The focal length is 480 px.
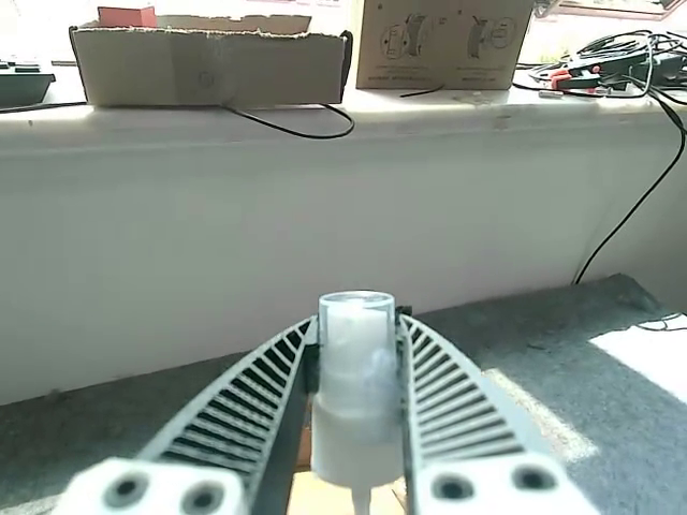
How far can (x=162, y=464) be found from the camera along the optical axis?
8.3 cm

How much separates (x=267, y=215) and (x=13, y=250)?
202 mm

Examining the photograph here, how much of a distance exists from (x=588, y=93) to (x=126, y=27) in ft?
1.45

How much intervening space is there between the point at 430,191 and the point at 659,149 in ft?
1.11

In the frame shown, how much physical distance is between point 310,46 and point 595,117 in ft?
1.07

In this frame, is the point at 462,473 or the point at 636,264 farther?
the point at 636,264

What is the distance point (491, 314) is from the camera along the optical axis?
61.0cm

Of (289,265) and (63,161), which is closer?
(63,161)

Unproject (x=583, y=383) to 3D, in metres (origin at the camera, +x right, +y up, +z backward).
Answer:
(0.252, -0.134, -0.511)

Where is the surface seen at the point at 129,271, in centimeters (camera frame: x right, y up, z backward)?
(-18.6, -1.4, -42.3)

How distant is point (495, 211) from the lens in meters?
0.56

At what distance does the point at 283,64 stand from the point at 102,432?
1.118ft

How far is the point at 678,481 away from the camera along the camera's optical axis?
1.347ft

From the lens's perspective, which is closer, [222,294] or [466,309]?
[222,294]

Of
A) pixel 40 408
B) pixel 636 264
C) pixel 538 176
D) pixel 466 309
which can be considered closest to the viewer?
pixel 40 408

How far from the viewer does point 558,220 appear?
61.4 centimetres

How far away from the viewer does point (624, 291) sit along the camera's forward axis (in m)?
0.68

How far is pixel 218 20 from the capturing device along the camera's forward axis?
16.17 inches

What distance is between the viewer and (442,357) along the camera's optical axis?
0.12 metres

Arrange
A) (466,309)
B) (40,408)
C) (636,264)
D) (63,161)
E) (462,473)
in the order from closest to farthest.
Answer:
(462,473), (63,161), (40,408), (466,309), (636,264)

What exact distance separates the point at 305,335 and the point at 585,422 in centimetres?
43.0

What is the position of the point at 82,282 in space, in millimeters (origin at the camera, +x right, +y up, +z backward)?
(-221, -22, -411)

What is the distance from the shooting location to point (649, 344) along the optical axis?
575 millimetres
